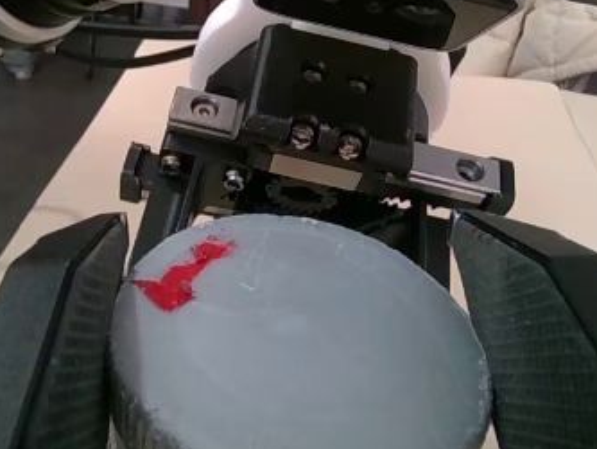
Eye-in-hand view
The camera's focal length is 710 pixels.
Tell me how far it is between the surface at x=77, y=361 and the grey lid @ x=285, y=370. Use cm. 2.3 centimeters.
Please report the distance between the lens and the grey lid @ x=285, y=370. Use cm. 8.2 centimeters.
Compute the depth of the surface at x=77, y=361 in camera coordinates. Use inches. 2.8 inches.
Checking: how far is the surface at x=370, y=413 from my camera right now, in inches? 3.1 inches.
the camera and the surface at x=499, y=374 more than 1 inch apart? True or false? True.
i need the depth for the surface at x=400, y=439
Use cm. 7.8 centimeters.
